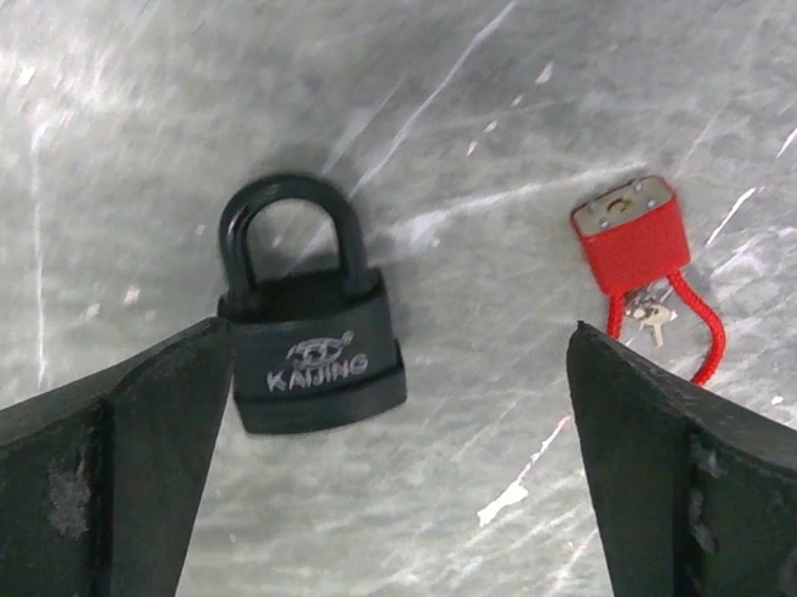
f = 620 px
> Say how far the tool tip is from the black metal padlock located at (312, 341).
Approx. 0.047 meters
